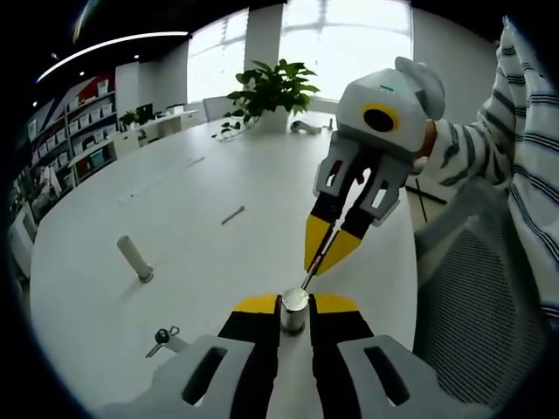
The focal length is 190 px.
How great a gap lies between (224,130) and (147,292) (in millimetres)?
621

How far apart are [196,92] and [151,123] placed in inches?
54.42

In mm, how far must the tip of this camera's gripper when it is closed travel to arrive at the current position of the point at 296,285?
86

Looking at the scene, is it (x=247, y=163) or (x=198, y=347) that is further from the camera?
(x=247, y=163)

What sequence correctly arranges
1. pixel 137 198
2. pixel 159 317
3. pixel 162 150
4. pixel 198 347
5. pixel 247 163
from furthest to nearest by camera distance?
1. pixel 162 150
2. pixel 247 163
3. pixel 137 198
4. pixel 159 317
5. pixel 198 347

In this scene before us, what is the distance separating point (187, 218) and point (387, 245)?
12.78 inches

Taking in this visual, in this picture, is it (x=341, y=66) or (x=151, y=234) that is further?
(x=341, y=66)

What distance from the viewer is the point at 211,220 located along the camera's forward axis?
27.7cm

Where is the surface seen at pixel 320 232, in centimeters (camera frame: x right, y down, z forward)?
(2.4, 1.6, 15.2)

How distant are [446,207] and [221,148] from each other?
63.9 cm

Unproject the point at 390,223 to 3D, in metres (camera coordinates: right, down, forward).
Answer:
(0.175, 0.019, 0.295)

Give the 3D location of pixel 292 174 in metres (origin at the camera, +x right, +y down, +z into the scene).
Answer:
(0.000, -0.091, 0.423)

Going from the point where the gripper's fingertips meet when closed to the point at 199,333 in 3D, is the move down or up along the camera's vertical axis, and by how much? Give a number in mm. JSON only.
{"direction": "down", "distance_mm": 61}

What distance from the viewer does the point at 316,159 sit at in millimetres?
517

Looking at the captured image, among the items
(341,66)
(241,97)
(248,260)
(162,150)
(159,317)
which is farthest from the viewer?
(341,66)

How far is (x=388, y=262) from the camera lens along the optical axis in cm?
22.6

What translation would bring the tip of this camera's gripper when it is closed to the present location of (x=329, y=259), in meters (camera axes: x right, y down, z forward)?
(0.028, -0.020, 0.033)

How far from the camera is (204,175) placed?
0.406 meters

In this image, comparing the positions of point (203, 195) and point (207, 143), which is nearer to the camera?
point (203, 195)

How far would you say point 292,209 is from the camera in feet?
1.021

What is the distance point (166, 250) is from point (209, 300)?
4.36 inches

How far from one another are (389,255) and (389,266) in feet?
0.069

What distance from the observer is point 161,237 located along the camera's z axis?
235mm

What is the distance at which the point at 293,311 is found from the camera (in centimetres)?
11.8

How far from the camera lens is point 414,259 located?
9.00 inches

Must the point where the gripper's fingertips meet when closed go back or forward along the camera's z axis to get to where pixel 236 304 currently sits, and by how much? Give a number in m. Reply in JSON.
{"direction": "forward", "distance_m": 0.057}

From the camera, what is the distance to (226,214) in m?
0.291
